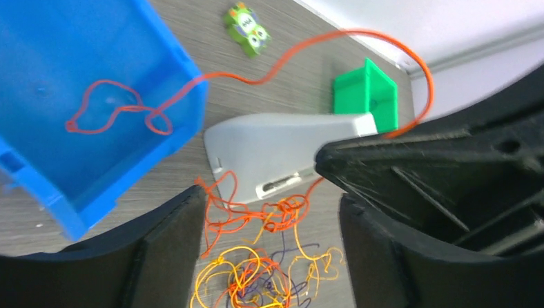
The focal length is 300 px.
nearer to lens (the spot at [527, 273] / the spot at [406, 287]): the spot at [527, 273]
